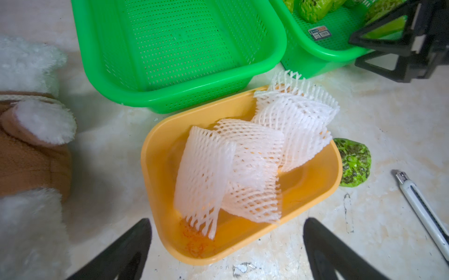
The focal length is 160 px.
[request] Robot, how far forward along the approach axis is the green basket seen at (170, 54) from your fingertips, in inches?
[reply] The fingertips would draw even with the green basket seen at (170, 54) after a forward move of 11.2 inches.
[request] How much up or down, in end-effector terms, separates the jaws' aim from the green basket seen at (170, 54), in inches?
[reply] From the hand camera's perspective, the green basket seen at (170, 54) is offset from the gripper centerline by 3.4 inches up.
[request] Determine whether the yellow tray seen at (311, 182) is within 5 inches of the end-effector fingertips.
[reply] no
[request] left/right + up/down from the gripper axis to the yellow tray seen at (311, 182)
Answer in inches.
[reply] To line the gripper up with the yellow tray seen at (311, 182) in its own frame, it should move 5.1 inches right and 3.0 inches down.
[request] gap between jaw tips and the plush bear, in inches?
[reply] The straight-line distance between the gripper tips and the plush bear is 8.1 inches.
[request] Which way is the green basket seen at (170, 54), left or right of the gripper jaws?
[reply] To bring the tool in line with the green basket seen at (170, 54), nudge it left.
